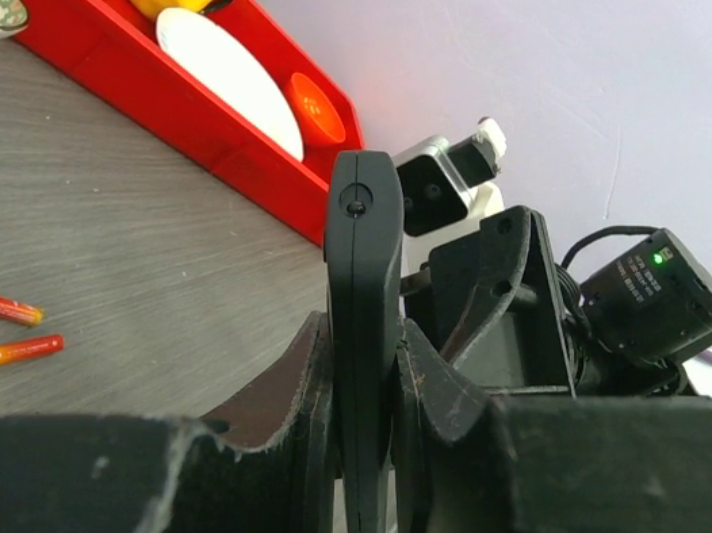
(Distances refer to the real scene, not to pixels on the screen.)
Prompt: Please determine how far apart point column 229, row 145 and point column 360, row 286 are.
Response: 0.446 m.

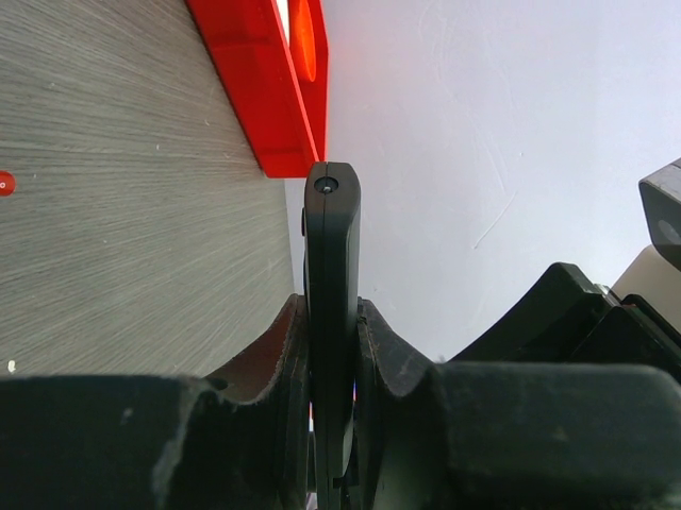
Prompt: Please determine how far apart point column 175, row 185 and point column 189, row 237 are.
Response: 0.043 m.

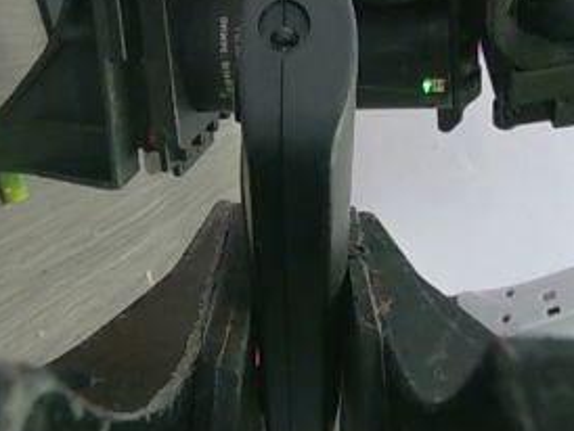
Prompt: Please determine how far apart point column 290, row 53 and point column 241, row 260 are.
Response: 0.032 m.

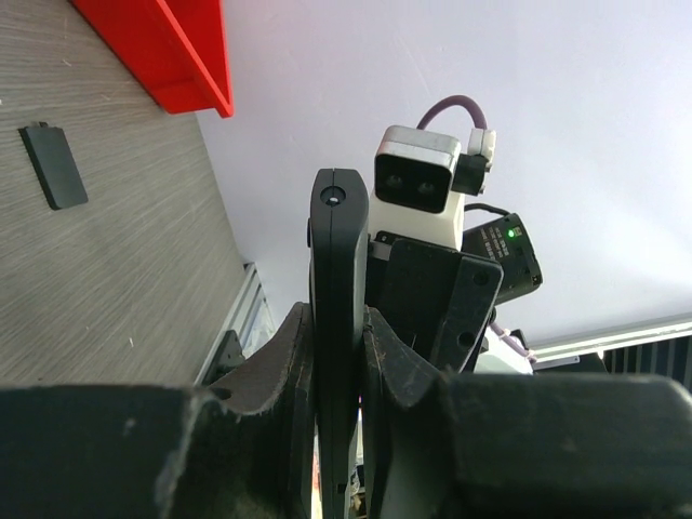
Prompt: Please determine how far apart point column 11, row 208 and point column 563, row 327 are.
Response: 0.881 m.

